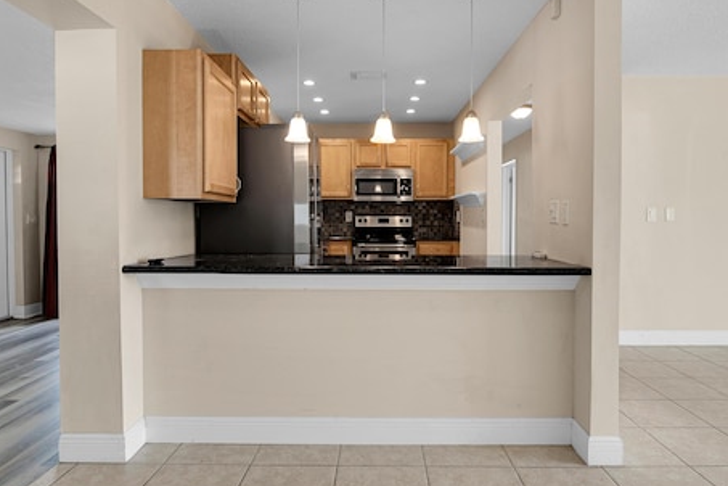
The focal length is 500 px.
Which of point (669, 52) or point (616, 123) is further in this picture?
point (669, 52)

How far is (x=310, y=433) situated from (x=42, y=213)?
18.2ft

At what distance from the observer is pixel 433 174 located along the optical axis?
241 inches

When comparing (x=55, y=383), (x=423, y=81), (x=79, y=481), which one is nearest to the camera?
(x=79, y=481)

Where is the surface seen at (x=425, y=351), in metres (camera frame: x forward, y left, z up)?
(2.56, -0.31, -0.55)

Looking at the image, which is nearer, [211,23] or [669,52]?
[211,23]

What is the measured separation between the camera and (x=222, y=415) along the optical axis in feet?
8.54

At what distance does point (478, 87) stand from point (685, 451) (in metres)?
3.27

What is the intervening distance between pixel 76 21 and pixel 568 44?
236 cm

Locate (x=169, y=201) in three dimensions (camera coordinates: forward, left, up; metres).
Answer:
(2.92, 1.13, 0.24)

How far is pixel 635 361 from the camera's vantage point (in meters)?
4.01

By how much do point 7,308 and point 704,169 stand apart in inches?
301

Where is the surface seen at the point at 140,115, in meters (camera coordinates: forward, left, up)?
(2.52, 1.12, 0.64)

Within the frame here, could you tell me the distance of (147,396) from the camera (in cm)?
261

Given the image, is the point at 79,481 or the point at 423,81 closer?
the point at 79,481

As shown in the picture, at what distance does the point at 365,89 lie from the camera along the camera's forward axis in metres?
4.73

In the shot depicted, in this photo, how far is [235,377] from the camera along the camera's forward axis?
8.50 ft

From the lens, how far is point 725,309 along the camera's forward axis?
441 centimetres

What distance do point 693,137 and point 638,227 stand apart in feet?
2.98

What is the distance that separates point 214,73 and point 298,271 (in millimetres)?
1219

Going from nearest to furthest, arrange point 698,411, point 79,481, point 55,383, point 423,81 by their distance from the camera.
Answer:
1. point 79,481
2. point 698,411
3. point 55,383
4. point 423,81

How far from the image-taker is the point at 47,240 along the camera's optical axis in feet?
20.5

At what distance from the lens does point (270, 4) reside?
284 cm
